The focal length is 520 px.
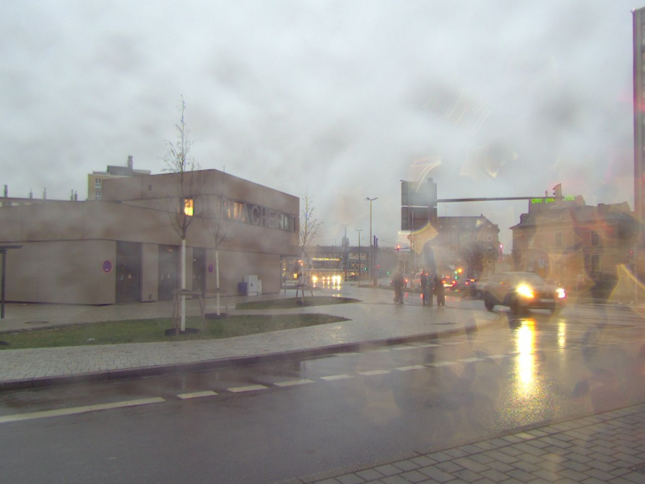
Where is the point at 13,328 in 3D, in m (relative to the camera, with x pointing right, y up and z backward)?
(-9.19, -2.48, -14.74)

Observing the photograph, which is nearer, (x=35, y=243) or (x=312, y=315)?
(x=312, y=315)

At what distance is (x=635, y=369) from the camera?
7.50 metres

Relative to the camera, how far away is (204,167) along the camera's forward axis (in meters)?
31.2

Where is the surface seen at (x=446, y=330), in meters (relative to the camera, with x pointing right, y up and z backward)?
(3.07, -2.12, -13.00)

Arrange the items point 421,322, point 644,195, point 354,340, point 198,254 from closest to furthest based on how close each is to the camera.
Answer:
point 354,340 → point 421,322 → point 198,254 → point 644,195

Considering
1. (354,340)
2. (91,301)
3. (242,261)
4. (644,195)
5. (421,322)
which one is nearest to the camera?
(354,340)

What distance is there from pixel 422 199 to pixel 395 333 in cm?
1597

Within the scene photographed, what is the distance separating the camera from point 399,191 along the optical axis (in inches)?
1043

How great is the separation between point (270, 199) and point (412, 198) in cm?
1449

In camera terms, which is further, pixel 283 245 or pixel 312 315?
pixel 283 245

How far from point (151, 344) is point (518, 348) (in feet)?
23.0

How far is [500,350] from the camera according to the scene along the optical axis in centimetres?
937

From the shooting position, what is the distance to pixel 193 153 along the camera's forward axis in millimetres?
13610

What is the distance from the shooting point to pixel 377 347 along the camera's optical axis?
33.1 feet

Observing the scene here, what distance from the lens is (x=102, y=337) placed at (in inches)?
461

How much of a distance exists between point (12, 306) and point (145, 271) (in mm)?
6575

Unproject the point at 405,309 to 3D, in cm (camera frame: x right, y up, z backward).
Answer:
(312, -249, -1985)

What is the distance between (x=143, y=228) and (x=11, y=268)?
21.8 feet

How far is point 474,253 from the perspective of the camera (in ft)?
252

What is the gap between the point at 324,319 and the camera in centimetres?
1537

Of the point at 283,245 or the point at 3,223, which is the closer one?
the point at 3,223

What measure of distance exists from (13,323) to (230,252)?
1794 centimetres
